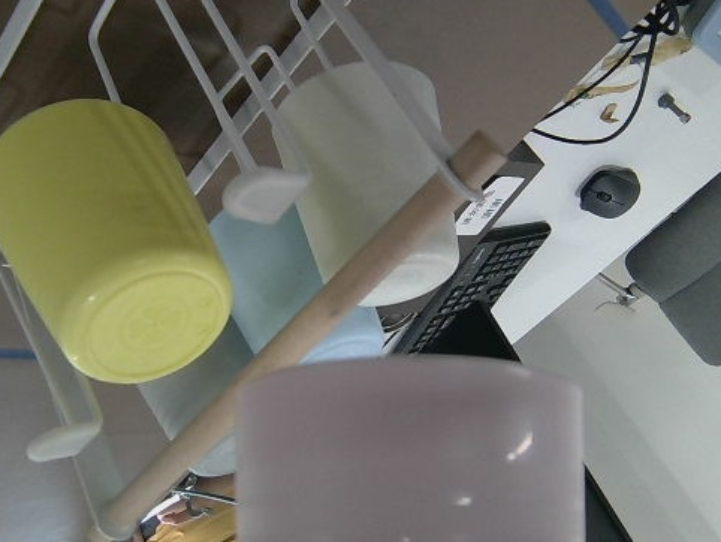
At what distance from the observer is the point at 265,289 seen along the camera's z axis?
1.009 feet

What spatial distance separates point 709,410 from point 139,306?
2.395m

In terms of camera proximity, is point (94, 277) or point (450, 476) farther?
point (94, 277)

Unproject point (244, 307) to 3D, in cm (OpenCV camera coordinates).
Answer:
(-5.4, 1.7, 31.8)

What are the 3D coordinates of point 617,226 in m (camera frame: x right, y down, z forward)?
(0.393, -0.067, 1.072)

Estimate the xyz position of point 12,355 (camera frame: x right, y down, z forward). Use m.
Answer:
(-0.234, 0.057, 0.459)

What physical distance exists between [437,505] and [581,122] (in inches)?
29.30

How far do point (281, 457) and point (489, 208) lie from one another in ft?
1.986

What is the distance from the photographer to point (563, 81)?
1.701 feet

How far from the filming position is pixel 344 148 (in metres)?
0.270

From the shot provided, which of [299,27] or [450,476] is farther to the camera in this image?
[299,27]

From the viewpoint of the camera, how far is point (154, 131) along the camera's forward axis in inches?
10.09

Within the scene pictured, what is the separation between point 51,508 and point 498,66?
576mm

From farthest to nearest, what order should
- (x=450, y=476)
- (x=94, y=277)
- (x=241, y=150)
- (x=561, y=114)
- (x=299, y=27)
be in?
(x=561, y=114) → (x=299, y=27) → (x=241, y=150) → (x=94, y=277) → (x=450, y=476)

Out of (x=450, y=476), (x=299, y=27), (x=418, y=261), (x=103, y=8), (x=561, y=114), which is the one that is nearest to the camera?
(x=450, y=476)

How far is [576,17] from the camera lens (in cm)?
46.8

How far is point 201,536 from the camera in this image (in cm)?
150.8

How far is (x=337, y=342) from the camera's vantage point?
0.982ft

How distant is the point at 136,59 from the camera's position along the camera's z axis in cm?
33.2

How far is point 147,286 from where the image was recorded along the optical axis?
20.8cm

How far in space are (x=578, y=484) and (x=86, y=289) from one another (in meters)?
0.148

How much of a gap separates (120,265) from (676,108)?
78.4 centimetres

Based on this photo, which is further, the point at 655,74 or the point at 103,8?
the point at 655,74
